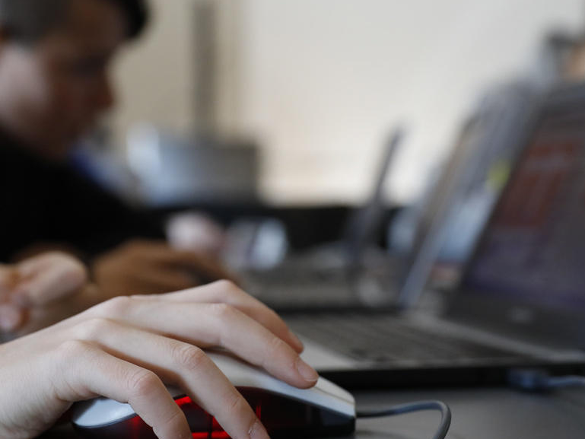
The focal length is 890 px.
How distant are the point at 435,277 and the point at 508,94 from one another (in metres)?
0.31

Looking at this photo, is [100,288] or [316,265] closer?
[100,288]

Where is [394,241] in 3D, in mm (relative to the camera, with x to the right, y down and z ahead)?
(274, 59, 2397)

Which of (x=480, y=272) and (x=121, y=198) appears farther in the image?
(x=121, y=198)

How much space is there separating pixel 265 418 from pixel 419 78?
171 inches

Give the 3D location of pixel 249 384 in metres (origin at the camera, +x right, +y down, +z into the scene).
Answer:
(-0.02, 0.07, 0.40)

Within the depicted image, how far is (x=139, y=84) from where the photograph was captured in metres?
4.40

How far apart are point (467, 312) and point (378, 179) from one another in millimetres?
995

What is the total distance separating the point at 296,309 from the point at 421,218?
1.74ft

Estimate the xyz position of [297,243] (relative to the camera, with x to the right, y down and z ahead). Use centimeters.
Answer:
(1, 7, 283)

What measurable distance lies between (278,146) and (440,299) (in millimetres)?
3502

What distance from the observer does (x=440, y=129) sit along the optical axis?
15.1 ft

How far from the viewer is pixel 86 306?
50cm

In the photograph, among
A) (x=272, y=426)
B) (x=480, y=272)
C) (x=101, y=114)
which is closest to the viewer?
(x=272, y=426)

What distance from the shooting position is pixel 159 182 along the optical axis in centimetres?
332

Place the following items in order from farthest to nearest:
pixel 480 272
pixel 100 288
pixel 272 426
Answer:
pixel 480 272
pixel 100 288
pixel 272 426

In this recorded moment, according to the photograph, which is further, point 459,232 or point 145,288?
point 459,232

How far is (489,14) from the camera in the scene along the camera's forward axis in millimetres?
4498

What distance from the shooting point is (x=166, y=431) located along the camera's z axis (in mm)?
377

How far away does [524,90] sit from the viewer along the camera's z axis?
142 centimetres

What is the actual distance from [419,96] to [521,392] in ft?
13.6

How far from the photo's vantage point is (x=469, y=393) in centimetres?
55

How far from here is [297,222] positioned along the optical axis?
2852 mm
